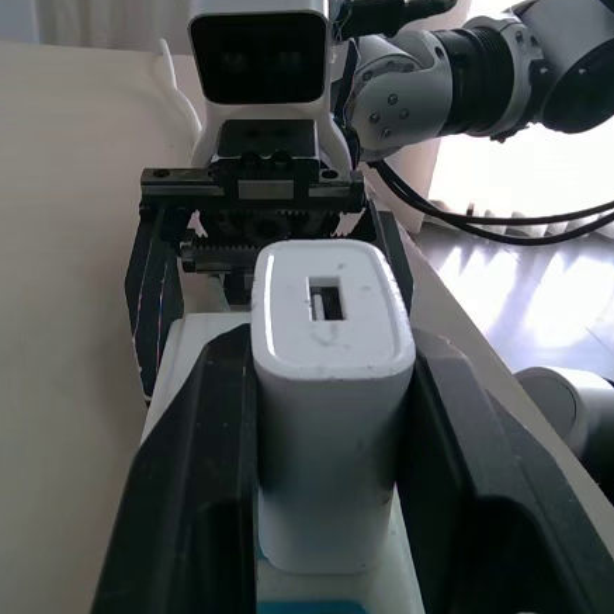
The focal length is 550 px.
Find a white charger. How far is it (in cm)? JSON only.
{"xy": [330, 384], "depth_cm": 7.2}
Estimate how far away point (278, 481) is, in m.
0.082
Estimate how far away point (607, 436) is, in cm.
33.9
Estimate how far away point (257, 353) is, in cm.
7.6
